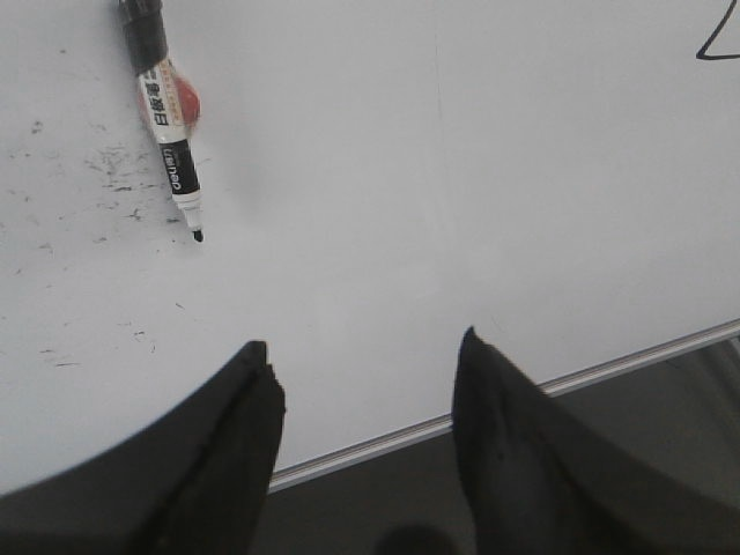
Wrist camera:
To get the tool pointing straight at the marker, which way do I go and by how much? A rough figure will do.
left 10 cm, up 5 cm
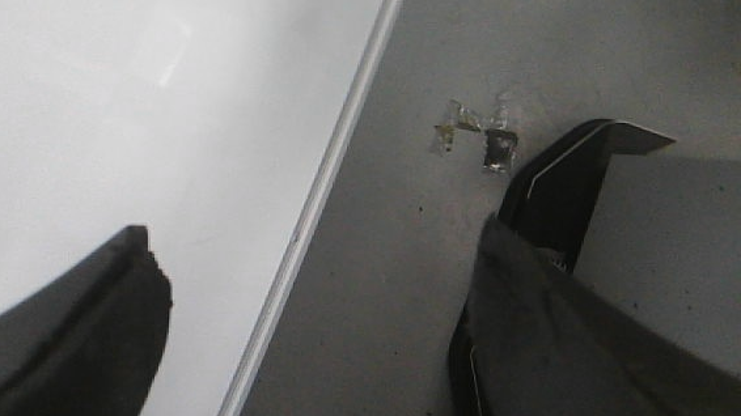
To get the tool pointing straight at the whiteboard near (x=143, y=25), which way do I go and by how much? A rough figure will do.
left 7 cm, up 2 cm
